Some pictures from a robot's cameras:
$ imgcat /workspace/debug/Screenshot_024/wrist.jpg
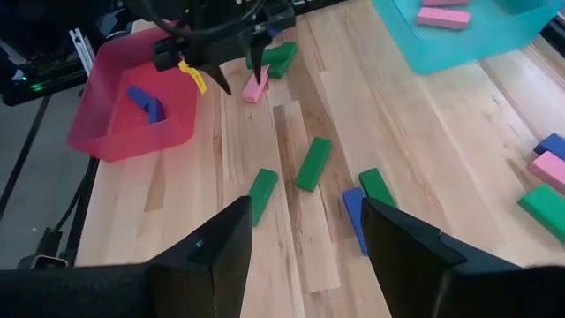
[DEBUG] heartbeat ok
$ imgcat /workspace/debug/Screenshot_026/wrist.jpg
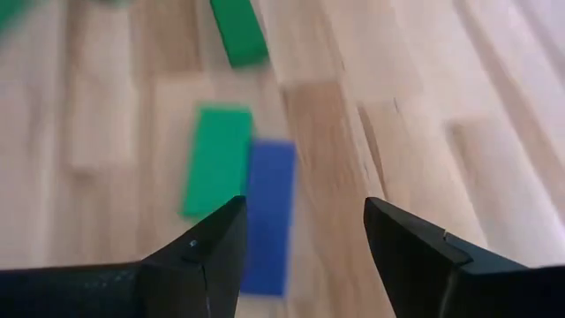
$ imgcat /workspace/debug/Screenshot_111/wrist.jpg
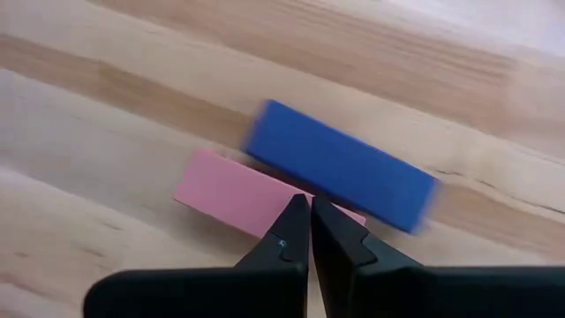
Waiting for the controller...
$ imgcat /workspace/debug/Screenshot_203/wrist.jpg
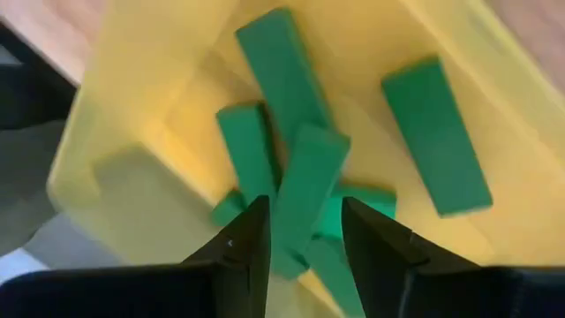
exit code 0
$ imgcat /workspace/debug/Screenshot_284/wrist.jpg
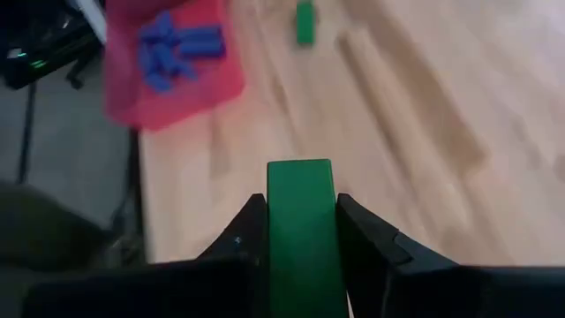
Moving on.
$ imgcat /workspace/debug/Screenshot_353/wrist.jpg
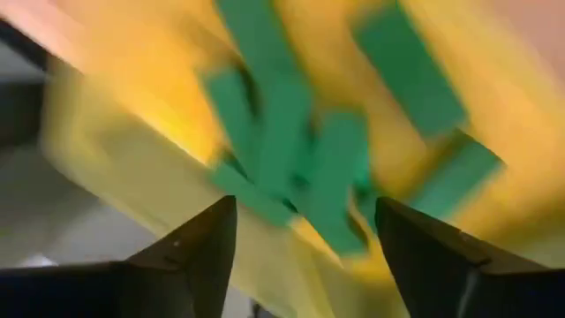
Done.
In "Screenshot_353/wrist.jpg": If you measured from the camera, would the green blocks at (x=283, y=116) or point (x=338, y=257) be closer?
The green blocks at (x=283, y=116), it seems.
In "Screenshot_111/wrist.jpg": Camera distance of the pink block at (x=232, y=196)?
10.5 cm or so.
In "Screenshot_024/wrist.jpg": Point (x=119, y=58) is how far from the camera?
57.6 cm.
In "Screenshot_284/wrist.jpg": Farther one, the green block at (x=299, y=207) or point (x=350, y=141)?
point (x=350, y=141)
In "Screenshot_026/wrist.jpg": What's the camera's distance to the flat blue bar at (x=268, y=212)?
The flat blue bar at (x=268, y=212) sits about 14.2 cm away.
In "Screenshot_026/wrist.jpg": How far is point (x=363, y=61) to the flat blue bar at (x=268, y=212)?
Around 11.7 cm, point to point.
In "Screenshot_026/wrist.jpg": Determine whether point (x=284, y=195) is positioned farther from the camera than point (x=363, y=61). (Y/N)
N
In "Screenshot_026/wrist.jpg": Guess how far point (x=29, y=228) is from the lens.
Somewhere near 14.8 cm.
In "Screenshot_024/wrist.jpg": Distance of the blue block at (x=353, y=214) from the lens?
Roughly 33.2 cm from the viewpoint.
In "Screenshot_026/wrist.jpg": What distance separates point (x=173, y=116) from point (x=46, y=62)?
My estimate is 9.4 cm.
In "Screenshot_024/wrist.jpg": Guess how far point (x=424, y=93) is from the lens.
Roughly 40.9 cm.
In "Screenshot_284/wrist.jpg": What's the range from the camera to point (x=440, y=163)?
I'd estimate 29.6 cm.
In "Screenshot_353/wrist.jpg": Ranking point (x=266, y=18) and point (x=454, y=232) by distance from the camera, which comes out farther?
Point (x=266, y=18) is the more distant one.
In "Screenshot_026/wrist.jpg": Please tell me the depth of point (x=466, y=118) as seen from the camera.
It's roughly 17.5 cm from the lens.
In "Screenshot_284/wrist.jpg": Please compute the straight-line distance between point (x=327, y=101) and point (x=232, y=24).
Best guess: 21.8 cm.
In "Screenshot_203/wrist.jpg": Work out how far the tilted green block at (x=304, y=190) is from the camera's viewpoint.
I'd say 14.5 cm.
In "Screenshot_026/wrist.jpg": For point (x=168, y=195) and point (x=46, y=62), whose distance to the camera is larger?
The farther one is point (x=46, y=62).
